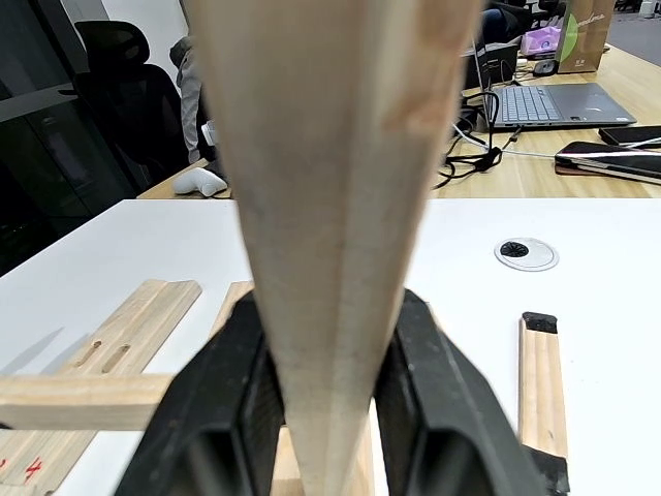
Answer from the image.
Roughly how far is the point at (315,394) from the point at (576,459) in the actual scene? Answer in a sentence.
It's about 21.1 cm.
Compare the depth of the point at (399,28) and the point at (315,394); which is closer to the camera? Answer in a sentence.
I'd say the point at (399,28).
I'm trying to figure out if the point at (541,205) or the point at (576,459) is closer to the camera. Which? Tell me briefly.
Should be the point at (576,459).
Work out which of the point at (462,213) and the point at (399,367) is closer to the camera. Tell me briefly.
The point at (399,367), by the look of it.
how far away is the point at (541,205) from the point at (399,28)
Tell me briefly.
Approximately 45.5 cm.
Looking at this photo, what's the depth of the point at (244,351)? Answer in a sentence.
It's 6.3 cm away.
